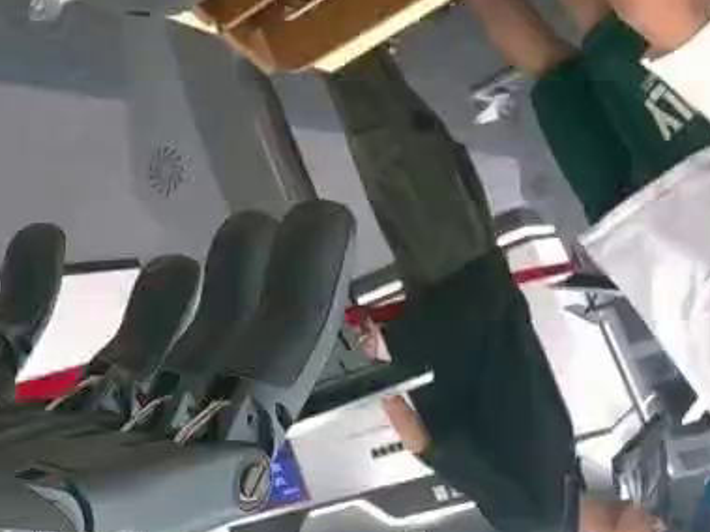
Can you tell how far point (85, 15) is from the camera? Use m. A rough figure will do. 1.63m
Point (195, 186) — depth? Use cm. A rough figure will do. 143cm
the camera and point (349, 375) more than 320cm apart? No
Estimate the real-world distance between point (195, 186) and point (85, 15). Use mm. 518mm
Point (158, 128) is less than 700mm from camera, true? No
